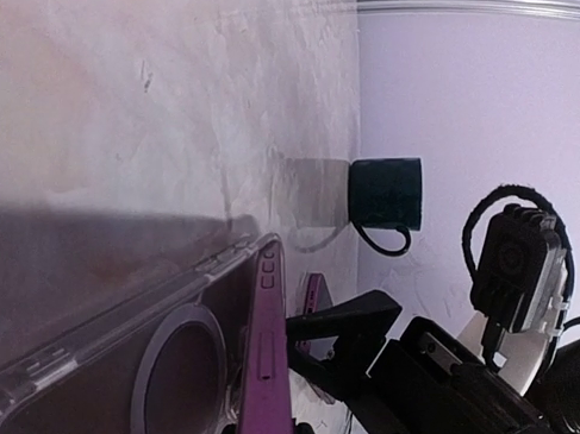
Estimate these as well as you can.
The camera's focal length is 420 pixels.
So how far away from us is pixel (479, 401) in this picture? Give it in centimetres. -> Depth: 17.3 centimetres.
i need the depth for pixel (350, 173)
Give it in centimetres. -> About 49.5 centimetres.
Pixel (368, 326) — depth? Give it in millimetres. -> 212 millimetres.
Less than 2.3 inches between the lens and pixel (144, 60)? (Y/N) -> N
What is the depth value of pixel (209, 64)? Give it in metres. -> Close to 0.132 metres.
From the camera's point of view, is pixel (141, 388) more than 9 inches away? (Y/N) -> N
